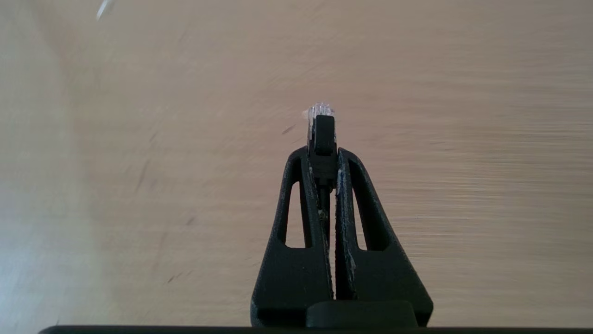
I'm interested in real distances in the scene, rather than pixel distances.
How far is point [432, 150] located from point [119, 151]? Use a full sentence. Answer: Taking depth into account, point [432, 150] and point [119, 151] are 24 cm apart.
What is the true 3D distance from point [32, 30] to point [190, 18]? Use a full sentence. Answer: Point [32, 30] and point [190, 18] are 13 cm apart.
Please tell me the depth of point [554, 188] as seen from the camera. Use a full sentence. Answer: Point [554, 188] is at a depth of 22 cm.
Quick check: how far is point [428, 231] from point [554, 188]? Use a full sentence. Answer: The direct distance between point [428, 231] and point [554, 188] works out to 11 cm.
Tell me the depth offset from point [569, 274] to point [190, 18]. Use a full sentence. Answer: The additional distance from the camera to point [190, 18], beyond point [569, 274], is 5 cm.
